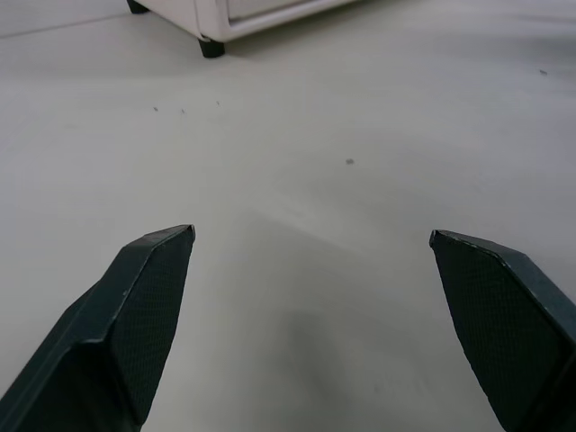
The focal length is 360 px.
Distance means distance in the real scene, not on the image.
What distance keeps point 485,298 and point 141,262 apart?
0.07 m

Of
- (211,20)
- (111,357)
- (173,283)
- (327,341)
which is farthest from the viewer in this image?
(211,20)

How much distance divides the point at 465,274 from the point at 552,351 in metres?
0.03

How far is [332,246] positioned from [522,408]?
9.4cm

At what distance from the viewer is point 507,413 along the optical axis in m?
0.07

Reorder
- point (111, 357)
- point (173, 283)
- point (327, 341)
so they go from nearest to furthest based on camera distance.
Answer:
1. point (111, 357)
2. point (173, 283)
3. point (327, 341)

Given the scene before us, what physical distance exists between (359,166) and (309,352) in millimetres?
108

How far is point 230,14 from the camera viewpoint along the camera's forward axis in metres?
0.24

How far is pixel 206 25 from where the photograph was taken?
246mm

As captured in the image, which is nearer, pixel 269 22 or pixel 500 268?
pixel 500 268

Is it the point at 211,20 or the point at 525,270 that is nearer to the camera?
the point at 525,270

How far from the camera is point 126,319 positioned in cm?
6.1

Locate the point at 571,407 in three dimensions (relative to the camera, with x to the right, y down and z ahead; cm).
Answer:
(4.6, 3.1, 5.7)

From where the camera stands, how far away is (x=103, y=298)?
0.06m

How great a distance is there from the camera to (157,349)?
0.239 feet

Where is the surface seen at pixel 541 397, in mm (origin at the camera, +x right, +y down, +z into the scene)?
(44, 31, 61)

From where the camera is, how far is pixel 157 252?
0.08 meters

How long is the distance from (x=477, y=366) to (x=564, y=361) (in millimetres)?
23

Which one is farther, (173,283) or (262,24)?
(262,24)

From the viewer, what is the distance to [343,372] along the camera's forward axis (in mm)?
115

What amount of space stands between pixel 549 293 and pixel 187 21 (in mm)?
282

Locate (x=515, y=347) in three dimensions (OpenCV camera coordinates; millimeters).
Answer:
(43, 25, 66)

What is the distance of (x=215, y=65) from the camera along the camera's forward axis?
0.28m
